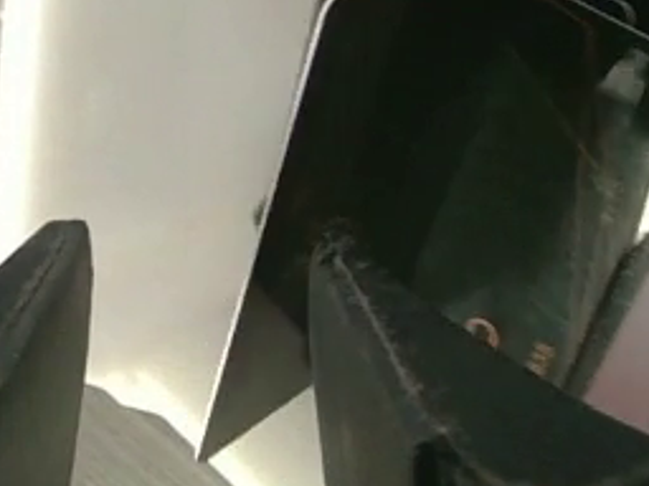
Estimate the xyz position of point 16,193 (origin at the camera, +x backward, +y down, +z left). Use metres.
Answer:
(-0.189, -0.009, 0.054)

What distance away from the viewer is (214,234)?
0.754 ft

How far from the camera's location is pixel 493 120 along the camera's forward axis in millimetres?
179

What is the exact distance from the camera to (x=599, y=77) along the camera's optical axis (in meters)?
0.164

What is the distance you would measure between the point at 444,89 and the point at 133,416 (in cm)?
19.3

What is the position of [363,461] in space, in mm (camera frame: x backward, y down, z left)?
(-101, 19, -3)

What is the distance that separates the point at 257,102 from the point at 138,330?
57mm

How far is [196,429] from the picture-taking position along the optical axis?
236mm

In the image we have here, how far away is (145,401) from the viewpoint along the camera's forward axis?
24.3cm

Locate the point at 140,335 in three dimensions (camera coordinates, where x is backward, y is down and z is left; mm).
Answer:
(-236, 19, 40)

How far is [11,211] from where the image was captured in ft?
0.628

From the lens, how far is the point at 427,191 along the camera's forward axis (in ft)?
0.615

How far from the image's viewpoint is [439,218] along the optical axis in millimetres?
192

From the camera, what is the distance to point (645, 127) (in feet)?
0.526

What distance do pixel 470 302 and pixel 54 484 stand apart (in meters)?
0.089
